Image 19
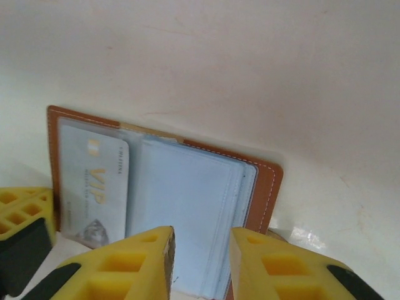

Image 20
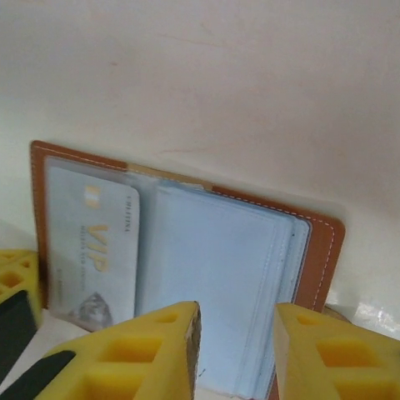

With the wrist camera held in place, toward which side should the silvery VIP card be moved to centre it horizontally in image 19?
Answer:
right
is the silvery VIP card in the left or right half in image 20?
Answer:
left
